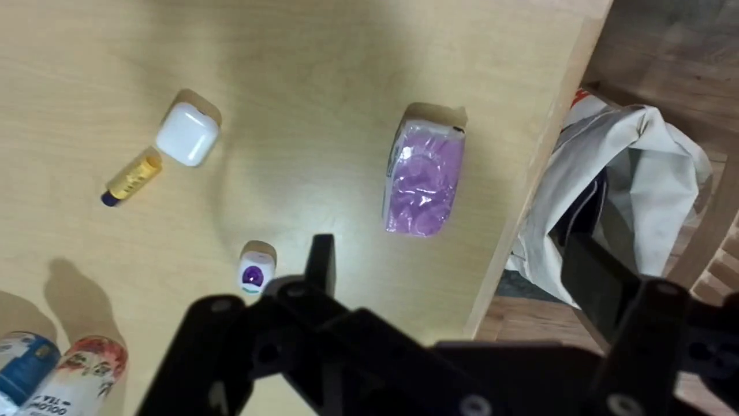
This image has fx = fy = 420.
Does the worktop at pixel x=305, y=52 lie beyond 49 centimetres of the camera? Format: JSON
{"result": false}
Does the spot at pixel x=275, y=214 lie beyond 20 centimetres of the camera? Format: JSON
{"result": true}
Does the pack at pixel x=425, y=181 lie beyond 20 centimetres of the camera? Format: JSON
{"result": true}
Does the spot at pixel x=618, y=277 lie beyond 6.6 centimetres of the camera? Format: JSON
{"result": true}
Does the spot at pixel x=598, y=34 lie beyond 50 centimetres of the camera? Format: JSON
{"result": false}
Does the spot at pixel x=625, y=151 lie beyond 24 centimetres of the camera? Format: JSON
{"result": true}
